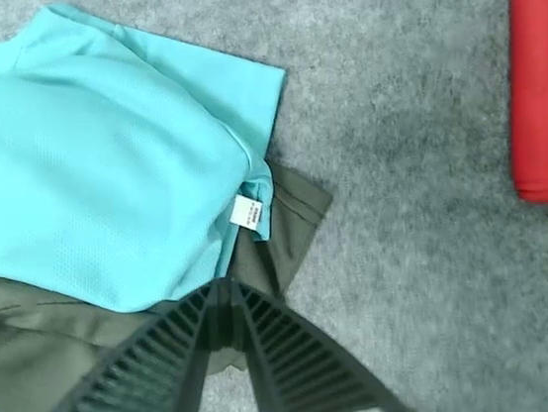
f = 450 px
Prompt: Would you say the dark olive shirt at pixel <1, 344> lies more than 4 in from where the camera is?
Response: yes

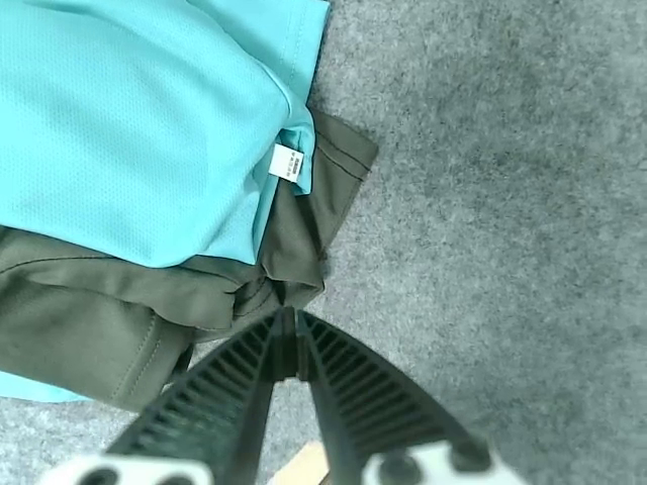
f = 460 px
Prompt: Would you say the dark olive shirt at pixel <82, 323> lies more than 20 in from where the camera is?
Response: no

